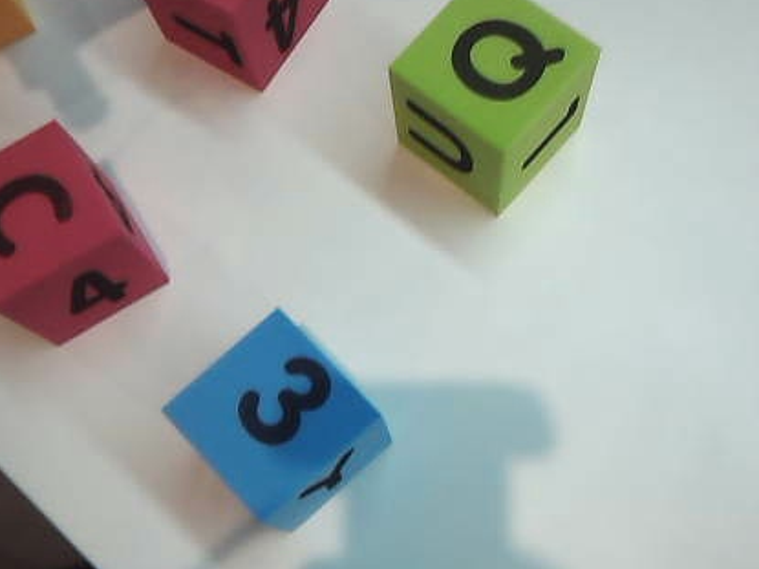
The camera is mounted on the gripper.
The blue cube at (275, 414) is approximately 2 inches in width.
